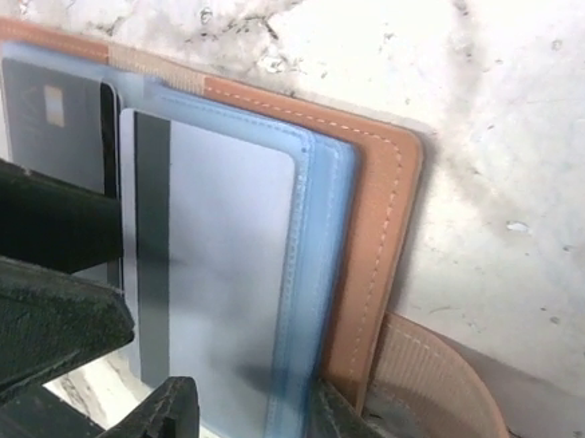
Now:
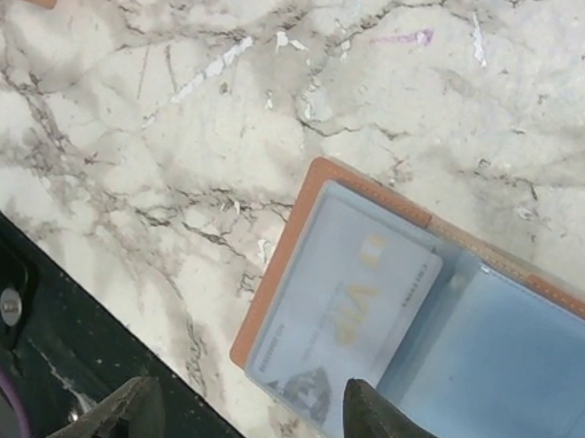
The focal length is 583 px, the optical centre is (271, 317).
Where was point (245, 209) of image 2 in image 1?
hidden
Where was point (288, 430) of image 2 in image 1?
hidden
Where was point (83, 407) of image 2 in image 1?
out of view
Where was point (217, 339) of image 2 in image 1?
hidden
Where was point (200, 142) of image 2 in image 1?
out of view
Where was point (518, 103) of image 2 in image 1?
out of view
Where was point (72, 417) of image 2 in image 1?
out of view
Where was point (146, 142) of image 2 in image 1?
out of view
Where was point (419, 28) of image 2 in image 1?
out of view
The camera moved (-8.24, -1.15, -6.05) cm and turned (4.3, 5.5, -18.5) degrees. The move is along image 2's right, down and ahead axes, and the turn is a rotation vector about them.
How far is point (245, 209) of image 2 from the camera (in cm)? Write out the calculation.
Same point in image 1: hidden, so can't triangulate
Depth ≈ 27.8 cm
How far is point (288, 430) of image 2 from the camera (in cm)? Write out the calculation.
Same point in image 1: hidden, so can't triangulate
Depth ≈ 27.1 cm
